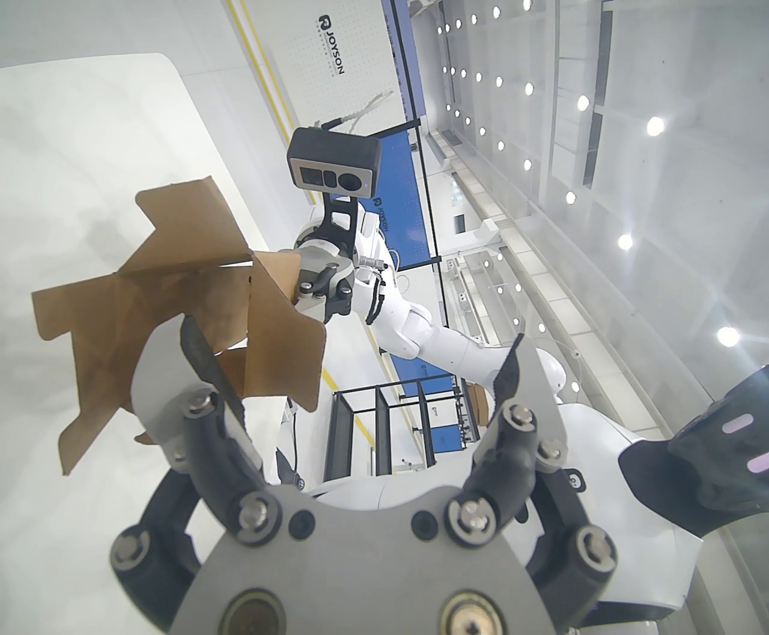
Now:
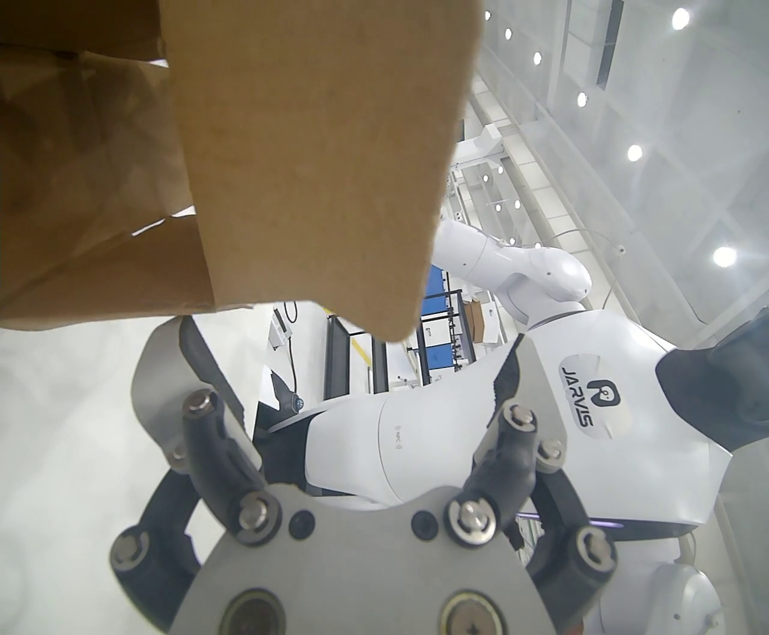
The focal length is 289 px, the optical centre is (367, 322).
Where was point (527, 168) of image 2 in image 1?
[525, 256]
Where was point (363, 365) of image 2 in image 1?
[365, 446]
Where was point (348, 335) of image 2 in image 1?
[352, 413]
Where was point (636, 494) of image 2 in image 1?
hidden
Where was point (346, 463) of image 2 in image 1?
hidden
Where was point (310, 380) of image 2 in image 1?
[312, 461]
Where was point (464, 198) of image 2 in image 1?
[467, 280]
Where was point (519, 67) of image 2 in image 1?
[511, 172]
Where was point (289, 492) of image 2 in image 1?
on the gripper
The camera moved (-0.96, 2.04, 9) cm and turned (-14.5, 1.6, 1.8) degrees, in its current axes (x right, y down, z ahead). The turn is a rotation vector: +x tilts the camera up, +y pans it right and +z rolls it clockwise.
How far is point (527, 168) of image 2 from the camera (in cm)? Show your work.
Same point in image 1: (525, 256)
Lens distortion: small
Corrected for the turn = (525, 256) rotated by (14.5, -1.6, -1.8) degrees = (526, 169)
Disparity in x = 526 − 527 = -1 px, too small to triangulate
Depth ≈ 509.3 cm
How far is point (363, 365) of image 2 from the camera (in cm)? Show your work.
Same point in image 1: (365, 446)
Lens distortion: small
Corrected for the turn = (365, 446) rotated by (14.5, -1.6, -1.8) degrees = (360, 367)
Disparity in x = 360 − 363 = -3 px, too small to triangulate
Depth ≈ 294.0 cm
